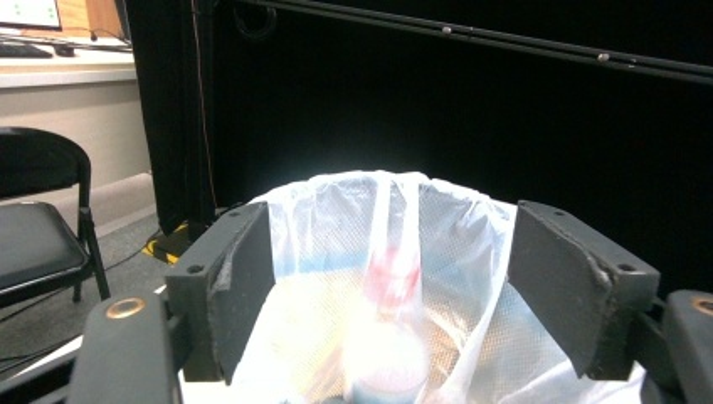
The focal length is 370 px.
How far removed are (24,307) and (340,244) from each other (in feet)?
4.855

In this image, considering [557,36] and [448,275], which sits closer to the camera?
[448,275]

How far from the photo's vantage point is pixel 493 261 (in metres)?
0.287

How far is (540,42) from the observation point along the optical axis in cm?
98.2

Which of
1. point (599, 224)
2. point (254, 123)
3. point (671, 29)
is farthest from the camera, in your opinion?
point (254, 123)

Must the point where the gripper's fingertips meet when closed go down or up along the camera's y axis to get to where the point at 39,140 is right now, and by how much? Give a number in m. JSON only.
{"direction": "up", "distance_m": 0.127}

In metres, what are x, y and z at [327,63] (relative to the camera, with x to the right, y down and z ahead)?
(-0.108, -0.506, 1.326)

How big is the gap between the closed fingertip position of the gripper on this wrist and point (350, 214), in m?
0.188

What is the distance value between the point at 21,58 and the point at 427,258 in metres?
1.602

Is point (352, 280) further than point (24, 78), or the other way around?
point (24, 78)

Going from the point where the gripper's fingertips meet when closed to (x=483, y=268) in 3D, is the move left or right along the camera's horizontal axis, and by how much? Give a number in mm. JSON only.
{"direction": "right", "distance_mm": 93}

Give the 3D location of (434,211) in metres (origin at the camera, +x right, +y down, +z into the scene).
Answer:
(0.065, 0.007, 0.306)

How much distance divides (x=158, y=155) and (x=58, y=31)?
28.52 inches

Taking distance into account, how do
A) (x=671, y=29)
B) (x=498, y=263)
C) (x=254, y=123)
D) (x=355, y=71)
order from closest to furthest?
(x=498, y=263), (x=671, y=29), (x=355, y=71), (x=254, y=123)

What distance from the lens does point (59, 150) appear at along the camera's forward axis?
74.2cm

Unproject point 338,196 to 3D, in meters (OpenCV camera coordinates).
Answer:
(-0.014, -0.005, 0.289)

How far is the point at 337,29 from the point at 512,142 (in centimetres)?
70.3

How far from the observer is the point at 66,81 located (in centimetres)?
130.2

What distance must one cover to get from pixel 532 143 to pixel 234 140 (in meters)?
1.192

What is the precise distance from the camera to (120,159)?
1.598 meters

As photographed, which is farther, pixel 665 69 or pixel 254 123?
pixel 254 123

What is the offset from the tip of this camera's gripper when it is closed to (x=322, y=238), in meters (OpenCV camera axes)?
(-0.037, 0.021, 0.181)

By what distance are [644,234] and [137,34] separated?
1656mm

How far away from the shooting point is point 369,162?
1382 mm

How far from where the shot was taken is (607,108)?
0.989m

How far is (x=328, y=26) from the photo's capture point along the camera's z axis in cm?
127.6

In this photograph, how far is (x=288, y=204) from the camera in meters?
0.246
